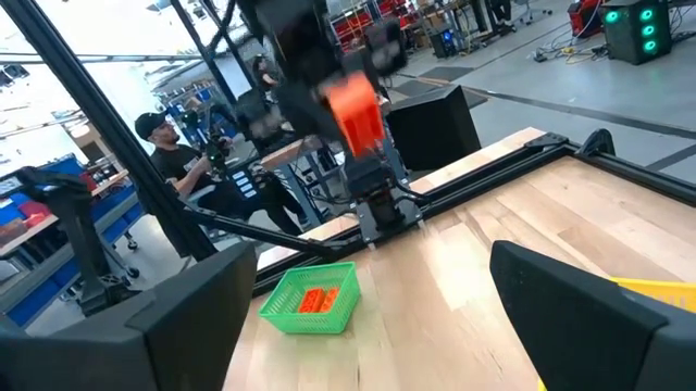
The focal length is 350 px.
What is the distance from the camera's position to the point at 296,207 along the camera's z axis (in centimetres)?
216.1

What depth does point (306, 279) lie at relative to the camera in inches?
24.68

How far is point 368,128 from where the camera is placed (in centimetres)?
30.1

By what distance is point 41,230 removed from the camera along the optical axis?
3183mm

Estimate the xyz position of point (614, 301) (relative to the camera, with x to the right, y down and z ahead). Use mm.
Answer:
(51, 21, 66)

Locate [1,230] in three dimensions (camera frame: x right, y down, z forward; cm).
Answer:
(-280.1, 31.6, 281.6)

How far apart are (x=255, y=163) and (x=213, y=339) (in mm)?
1971

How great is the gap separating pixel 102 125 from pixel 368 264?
0.521m

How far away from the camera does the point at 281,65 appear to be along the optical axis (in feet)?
1.159

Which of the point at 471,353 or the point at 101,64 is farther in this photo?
the point at 101,64

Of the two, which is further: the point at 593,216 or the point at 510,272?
the point at 593,216

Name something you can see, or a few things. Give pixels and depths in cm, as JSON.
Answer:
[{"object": "held block", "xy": [353, 114], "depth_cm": 28.9}, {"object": "green tray", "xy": [312, 295], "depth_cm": 60.8}]

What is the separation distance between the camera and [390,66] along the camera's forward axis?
39.0cm

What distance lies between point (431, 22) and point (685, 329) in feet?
20.322

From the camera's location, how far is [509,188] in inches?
25.88

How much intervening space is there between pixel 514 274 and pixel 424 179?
760mm

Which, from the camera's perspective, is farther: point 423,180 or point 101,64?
point 101,64

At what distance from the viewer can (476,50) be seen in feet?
18.006
